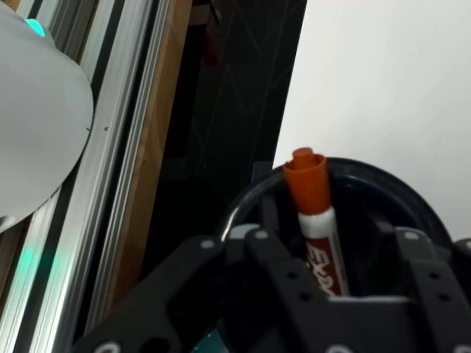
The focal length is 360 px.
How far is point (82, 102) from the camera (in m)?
0.227
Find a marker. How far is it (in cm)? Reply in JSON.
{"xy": [307, 168], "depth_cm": 14.8}
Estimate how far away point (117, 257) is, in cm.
22.8
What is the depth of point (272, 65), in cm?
128.8
